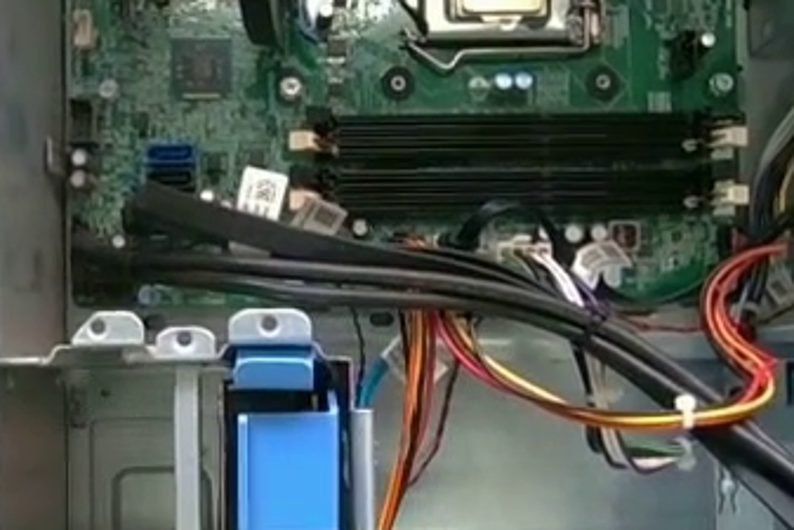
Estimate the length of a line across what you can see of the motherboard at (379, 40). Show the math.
Real size ≈ 24.3 cm
Edge pixels: (69, 40), (733, 40)
Size in pixels = 733 − 69 = 664 px
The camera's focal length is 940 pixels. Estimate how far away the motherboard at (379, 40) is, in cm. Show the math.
Depth = focal length × real size / size in pixels = 940 × 24.3 / 664 = 34.4 cm
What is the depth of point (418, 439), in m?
0.283
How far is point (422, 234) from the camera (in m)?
0.335
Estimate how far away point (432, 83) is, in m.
0.339
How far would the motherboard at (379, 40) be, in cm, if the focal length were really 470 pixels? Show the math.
Depth = focal length × real size / size in pixels = 470 × 24.3 / 664 = 17.2 cm
